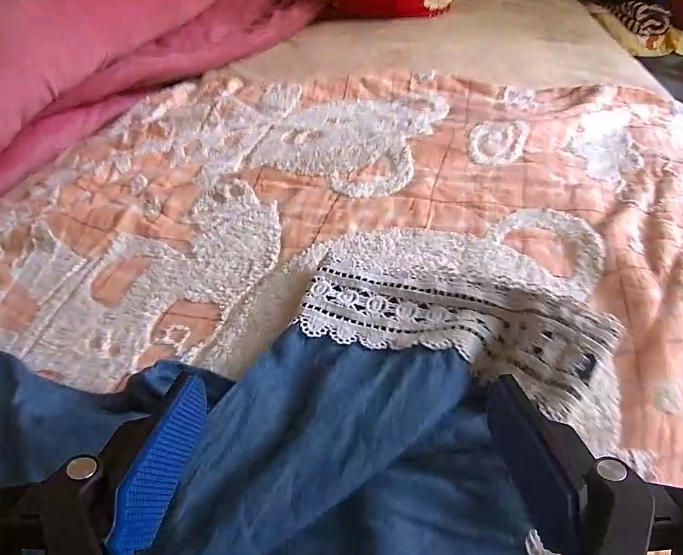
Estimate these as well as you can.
- the surface at (657, 16) z distance from camera: 0.949 meters
- the surface at (434, 447) z distance from camera: 0.198 meters
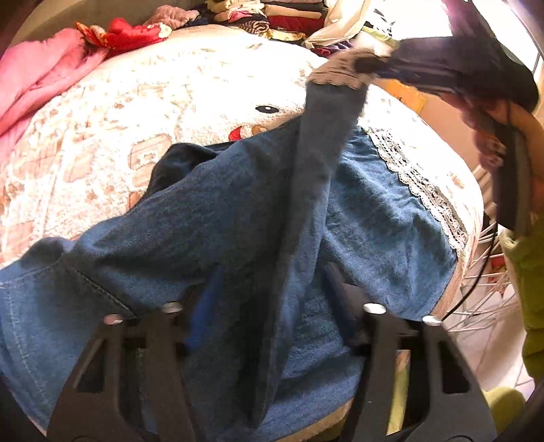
- the surface at (343, 318) z distance from camera: 0.075 meters
- the surface at (354, 315) z distance from camera: 0.071 meters
